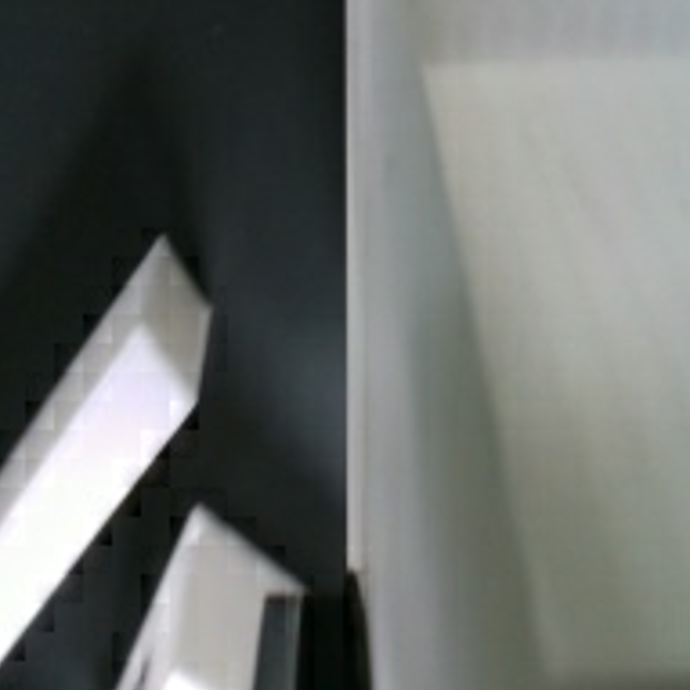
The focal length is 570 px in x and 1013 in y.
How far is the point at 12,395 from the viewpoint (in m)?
0.19

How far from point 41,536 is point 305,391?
83mm

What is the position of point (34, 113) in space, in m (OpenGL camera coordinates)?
(-0.087, 0.036, -0.160)

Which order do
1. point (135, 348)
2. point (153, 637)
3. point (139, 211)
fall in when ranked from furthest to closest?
point (153, 637), point (139, 211), point (135, 348)

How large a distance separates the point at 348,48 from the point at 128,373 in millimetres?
75

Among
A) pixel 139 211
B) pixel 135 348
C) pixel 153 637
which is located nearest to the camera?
pixel 135 348

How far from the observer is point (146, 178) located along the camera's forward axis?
0.17m

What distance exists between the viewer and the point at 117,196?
169 mm

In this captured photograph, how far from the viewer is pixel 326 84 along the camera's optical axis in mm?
162

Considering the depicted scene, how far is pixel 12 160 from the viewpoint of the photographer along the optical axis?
164 millimetres

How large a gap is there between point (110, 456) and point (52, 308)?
40 millimetres

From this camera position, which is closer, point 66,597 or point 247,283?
point 247,283

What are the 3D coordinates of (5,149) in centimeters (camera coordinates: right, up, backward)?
(-9.6, 3.1, -16.3)

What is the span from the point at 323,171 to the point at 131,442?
70 millimetres

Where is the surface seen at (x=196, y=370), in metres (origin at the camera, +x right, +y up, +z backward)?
(-0.044, -0.004, -0.171)

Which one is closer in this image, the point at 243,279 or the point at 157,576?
the point at 243,279

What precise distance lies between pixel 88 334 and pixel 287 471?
0.07m

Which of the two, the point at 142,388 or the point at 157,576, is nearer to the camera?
the point at 142,388

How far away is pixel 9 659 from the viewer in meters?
0.23

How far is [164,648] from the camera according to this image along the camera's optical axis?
191 mm

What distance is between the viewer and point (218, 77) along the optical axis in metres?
0.16

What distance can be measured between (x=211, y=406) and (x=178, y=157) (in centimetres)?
5.2

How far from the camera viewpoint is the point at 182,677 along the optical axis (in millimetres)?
183
